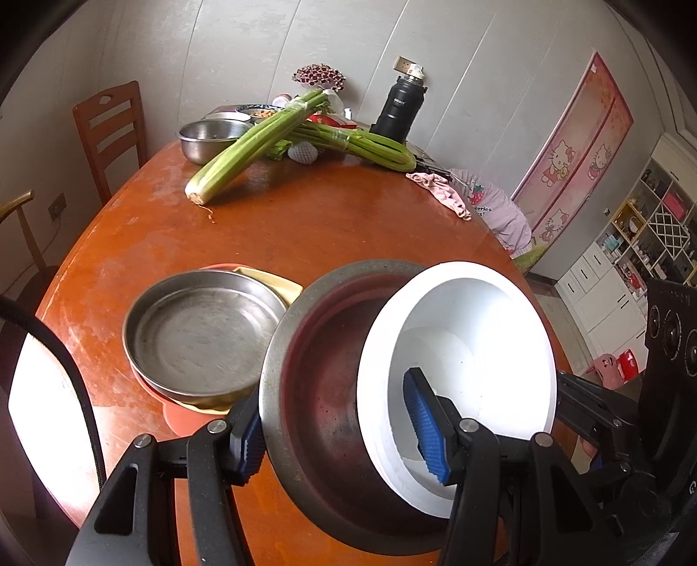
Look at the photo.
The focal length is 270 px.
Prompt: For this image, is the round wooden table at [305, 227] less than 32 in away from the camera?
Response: Yes

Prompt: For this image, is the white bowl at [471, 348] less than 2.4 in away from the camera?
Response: No

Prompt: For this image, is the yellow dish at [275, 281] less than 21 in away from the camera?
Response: Yes

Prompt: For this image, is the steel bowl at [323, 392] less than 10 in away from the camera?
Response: Yes

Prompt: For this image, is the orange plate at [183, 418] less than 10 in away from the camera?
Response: Yes

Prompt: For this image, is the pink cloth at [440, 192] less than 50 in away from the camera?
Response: Yes

